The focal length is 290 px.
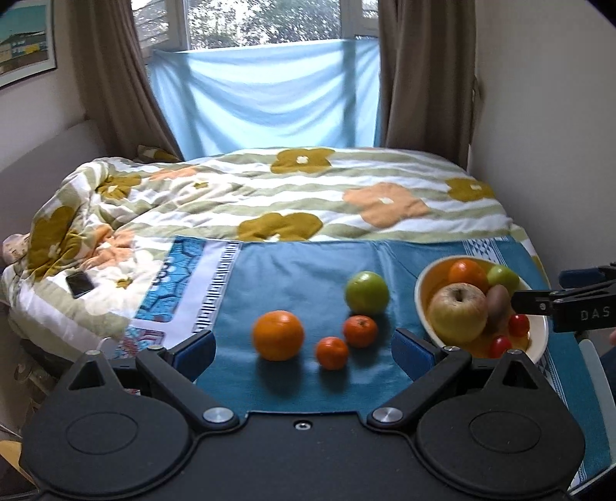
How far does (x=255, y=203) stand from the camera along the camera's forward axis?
1.002 meters

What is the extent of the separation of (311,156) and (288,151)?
0.456ft

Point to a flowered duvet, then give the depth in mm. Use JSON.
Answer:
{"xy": [270, 193], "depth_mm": 1042}

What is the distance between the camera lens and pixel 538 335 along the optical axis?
28.0cm

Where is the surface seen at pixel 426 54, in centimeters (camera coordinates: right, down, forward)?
(60.8, -105.1, 103.9)

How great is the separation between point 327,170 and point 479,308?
98.9 cm

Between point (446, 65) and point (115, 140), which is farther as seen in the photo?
point (115, 140)

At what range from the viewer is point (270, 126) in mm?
1529

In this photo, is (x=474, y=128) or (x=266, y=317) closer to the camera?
(x=266, y=317)

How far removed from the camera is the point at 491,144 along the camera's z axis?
1105mm

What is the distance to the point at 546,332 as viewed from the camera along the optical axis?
268 mm

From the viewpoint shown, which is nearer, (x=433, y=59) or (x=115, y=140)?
(x=433, y=59)

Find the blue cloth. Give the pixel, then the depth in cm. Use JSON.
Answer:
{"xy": [293, 270], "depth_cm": 43.9}

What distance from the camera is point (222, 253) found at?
0.477 m

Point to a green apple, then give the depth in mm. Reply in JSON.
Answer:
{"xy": [367, 293], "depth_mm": 340}

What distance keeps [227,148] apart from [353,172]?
0.893 metres

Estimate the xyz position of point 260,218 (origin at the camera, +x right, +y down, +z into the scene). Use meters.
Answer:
(-0.140, -0.156, 0.914)

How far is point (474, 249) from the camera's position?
0.450 meters

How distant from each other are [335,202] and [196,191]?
555 mm

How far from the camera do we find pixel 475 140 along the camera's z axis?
124.4 centimetres

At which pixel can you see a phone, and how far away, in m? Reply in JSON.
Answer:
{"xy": [80, 283], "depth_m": 0.715}
